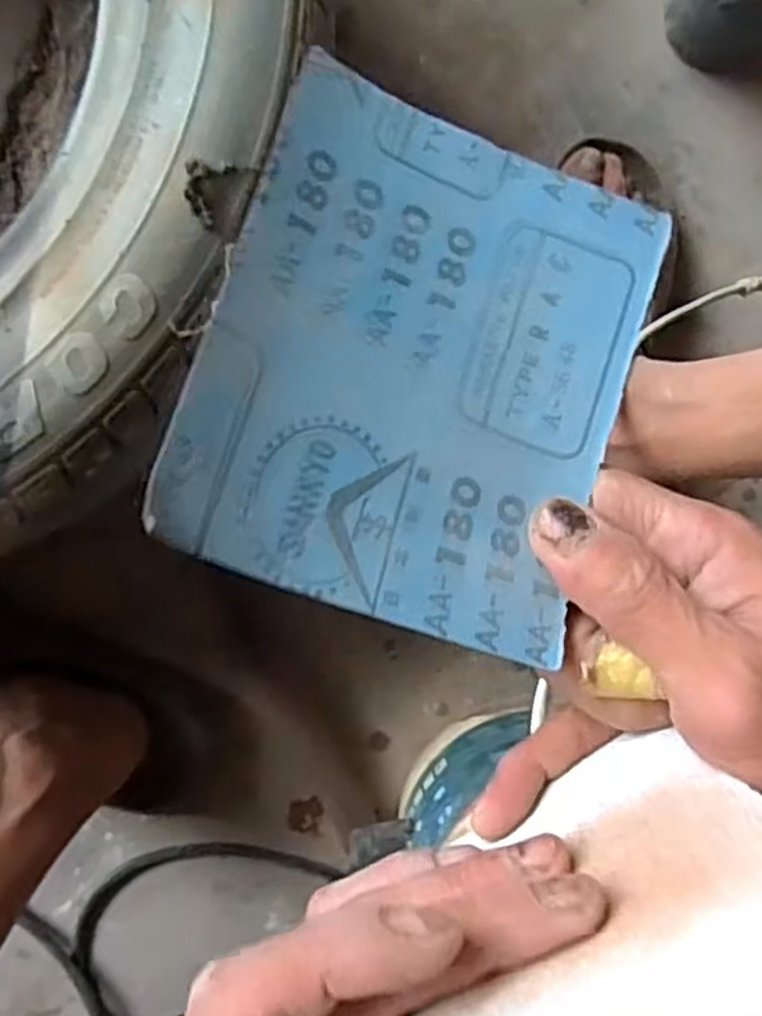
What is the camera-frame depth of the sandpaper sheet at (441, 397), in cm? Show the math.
Edges: (492, 142), (326, 606)
Physical size parallel to the image plane ≈ 13.1 cm
Size in pixels = sqrt((492 - 326)^2 + (606 - 142)^2) = 493 px
Focal length ≈ 860 px
Distance from the camera = focal length * physical size / size in pixels = 860 * 13.1 / 493 = 22.9 cm
